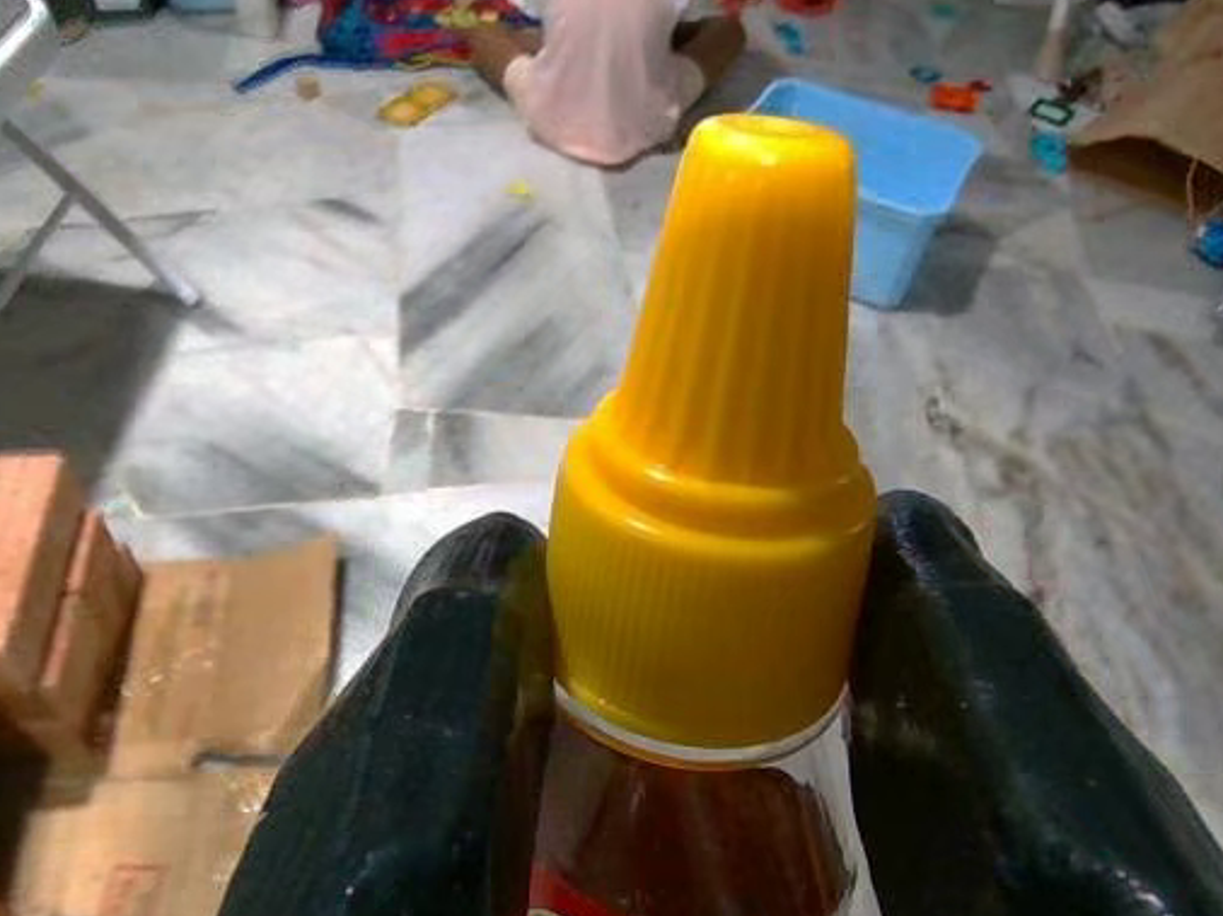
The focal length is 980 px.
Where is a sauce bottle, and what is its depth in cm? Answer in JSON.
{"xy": [716, 491], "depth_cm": 7.0}
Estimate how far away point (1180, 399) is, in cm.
125.9
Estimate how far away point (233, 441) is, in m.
1.10
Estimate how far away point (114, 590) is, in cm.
90.4
